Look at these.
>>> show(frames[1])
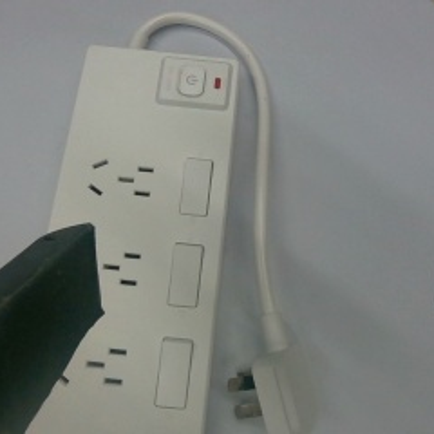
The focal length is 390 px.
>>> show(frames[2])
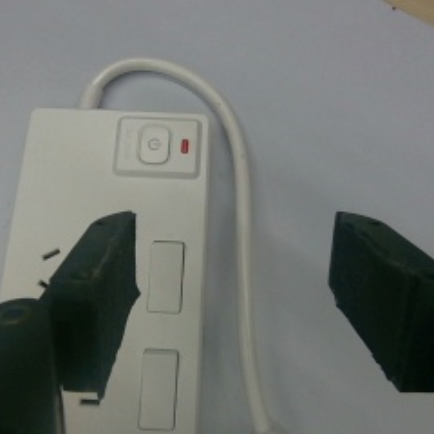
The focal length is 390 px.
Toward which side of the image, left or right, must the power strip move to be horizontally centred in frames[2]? right
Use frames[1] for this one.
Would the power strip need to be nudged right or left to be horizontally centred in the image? right
